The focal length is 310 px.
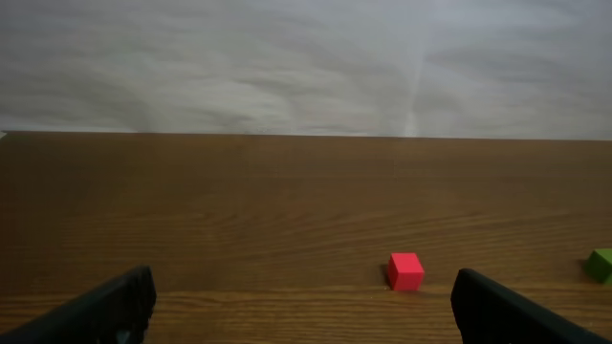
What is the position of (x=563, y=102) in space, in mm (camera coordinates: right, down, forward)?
(556, -148, 645)

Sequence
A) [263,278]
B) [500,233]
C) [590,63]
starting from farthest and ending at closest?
1. [590,63]
2. [500,233]
3. [263,278]

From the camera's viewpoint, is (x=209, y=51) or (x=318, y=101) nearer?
(x=209, y=51)

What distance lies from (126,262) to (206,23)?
0.419 meters

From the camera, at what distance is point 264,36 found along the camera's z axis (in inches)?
22.00

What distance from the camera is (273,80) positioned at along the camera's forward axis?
0.598 m

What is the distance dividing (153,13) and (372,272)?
54.5cm

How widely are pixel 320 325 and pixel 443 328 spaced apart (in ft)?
0.360

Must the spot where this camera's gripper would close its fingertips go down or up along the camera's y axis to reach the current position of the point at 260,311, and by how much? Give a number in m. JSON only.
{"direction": "down", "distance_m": 0.092}

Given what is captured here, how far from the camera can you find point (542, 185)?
50.7 centimetres

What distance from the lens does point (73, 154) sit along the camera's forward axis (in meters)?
0.544

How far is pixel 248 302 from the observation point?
0.293 metres

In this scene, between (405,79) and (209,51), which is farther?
(405,79)

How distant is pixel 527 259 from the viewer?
35.6 centimetres

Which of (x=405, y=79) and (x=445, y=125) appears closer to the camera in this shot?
(x=405, y=79)

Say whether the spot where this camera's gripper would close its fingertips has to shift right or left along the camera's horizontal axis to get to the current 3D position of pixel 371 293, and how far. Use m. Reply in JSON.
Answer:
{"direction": "right", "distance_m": 0.071}

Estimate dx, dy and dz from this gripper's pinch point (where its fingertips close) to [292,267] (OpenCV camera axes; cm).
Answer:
(-0.8, 6.6, 23.8)

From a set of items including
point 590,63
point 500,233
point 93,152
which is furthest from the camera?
point 590,63

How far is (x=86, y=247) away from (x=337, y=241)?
0.288m

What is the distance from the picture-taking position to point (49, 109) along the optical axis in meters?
0.606

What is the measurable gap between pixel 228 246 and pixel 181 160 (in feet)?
0.803

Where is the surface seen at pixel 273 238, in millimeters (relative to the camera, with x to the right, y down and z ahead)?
(-30, 79, 372)

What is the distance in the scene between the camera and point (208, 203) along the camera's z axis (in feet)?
1.418

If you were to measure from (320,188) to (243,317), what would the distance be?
0.778ft

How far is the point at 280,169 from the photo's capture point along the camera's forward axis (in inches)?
20.52

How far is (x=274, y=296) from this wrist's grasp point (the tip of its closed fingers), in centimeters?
22.1

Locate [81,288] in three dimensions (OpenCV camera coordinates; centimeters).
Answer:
(-21.2, 11.3, 30.0)
